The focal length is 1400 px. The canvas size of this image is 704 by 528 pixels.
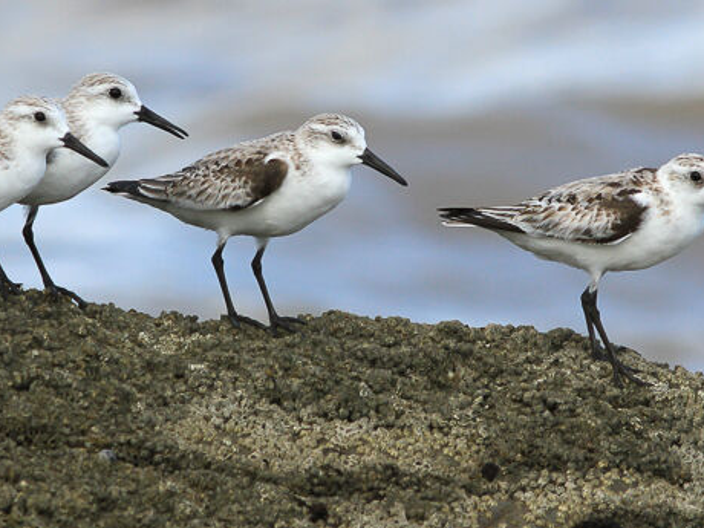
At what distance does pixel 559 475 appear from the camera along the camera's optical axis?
952cm

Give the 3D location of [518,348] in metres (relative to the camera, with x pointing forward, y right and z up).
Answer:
(11.06, 1.29, -0.66)

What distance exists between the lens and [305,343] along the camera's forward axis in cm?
1081

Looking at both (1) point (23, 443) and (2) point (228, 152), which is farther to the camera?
(2) point (228, 152)

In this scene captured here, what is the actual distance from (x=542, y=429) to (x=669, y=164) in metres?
3.16

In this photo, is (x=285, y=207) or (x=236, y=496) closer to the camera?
(x=236, y=496)

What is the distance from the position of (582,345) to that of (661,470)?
1779 mm

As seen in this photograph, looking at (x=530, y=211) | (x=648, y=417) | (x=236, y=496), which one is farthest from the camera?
(x=530, y=211)

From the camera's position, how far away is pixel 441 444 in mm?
9637

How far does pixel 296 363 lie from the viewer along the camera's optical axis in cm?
1023

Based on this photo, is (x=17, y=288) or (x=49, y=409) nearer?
(x=49, y=409)

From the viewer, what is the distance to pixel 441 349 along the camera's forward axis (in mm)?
10799

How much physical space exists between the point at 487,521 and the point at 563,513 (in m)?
0.51

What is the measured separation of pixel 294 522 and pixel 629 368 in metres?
3.62

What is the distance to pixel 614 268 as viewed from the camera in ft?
39.6

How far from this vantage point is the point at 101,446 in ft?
29.1

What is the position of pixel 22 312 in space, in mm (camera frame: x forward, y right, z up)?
(10406, -2474, -368)

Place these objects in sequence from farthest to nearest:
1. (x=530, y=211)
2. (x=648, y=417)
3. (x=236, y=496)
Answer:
(x=530, y=211)
(x=648, y=417)
(x=236, y=496)

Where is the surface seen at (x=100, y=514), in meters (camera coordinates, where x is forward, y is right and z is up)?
(8.05, -1.46, -1.45)

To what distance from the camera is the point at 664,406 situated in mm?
10517

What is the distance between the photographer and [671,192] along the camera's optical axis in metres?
11.9

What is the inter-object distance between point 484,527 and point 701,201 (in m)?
4.13

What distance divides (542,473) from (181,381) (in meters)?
2.56
